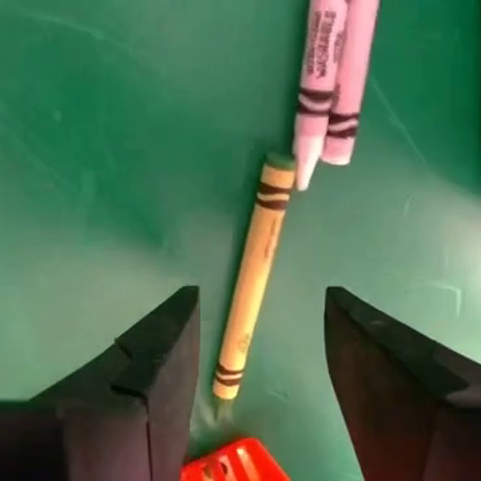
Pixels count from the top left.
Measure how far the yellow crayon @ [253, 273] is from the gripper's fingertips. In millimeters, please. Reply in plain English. Straight-line range from the fingertips to the yellow crayon @ [253, 273]: 19 millimeters.
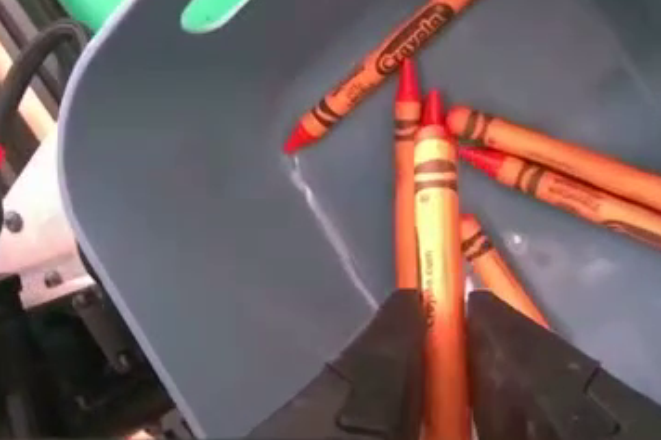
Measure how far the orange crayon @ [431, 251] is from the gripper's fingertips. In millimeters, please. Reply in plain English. Straight-line range from the fingertips to the orange crayon @ [431, 251]: 14 millimeters.
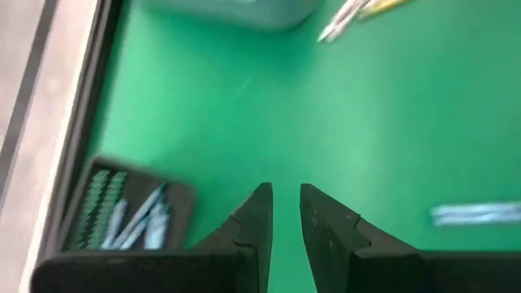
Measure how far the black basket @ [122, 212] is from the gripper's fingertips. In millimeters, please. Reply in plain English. Straight-line range from the fingertips to the black basket @ [122, 212]: 253 millimeters.
